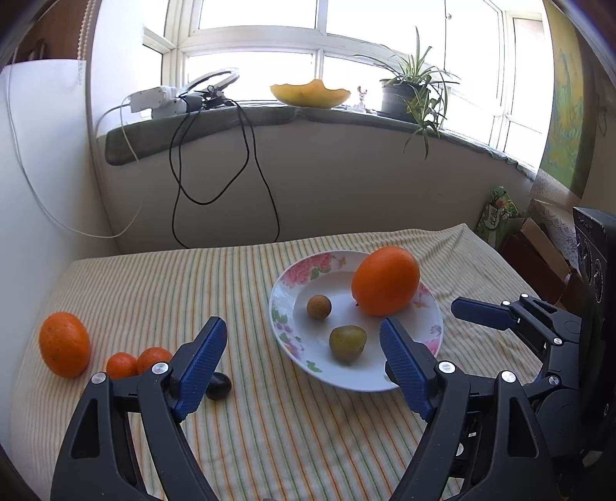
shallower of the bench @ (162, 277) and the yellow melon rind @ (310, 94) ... bench
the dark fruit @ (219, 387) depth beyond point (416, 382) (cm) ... 9.1
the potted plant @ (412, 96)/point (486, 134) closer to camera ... potted plant @ (412, 96)
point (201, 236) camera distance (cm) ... 50.3
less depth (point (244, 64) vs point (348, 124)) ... point (348, 124)
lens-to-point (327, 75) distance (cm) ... 95.1
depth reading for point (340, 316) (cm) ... 23.9
